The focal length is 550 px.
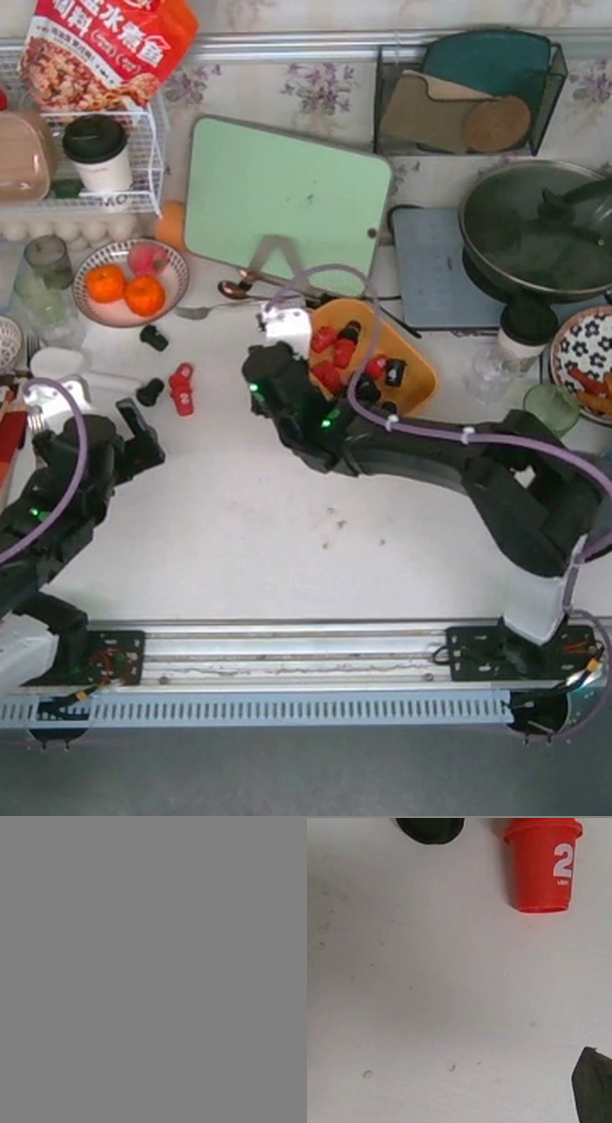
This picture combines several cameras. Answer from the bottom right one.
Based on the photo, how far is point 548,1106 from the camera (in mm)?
263

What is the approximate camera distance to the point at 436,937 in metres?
0.261

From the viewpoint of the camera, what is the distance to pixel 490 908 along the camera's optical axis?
0.274 metres

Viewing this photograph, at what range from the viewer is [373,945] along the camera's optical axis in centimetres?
24.9

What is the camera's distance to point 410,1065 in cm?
24.4

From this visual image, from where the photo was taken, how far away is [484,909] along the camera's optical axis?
27.3cm

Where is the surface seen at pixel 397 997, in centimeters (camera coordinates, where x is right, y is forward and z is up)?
(-2.8, 24.8, -1.2)

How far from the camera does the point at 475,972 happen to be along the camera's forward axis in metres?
0.264

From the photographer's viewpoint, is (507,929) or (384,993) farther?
(507,929)

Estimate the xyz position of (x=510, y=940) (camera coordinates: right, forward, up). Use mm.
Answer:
(24, 274, 14)

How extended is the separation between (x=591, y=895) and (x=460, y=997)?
0.092 m

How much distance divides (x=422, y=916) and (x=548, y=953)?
0.216 ft

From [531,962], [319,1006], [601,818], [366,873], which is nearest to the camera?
[319,1006]

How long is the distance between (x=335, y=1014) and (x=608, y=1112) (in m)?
0.141

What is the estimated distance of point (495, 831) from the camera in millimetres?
284

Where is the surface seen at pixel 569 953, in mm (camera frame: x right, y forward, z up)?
(54, 284, 8)

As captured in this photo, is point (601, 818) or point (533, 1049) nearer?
point (533, 1049)

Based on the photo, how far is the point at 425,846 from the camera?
0.881 feet

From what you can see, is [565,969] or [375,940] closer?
[375,940]

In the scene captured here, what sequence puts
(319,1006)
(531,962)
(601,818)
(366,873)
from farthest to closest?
1. (601,818)
2. (531,962)
3. (366,873)
4. (319,1006)

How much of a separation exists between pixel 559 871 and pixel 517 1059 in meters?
0.088
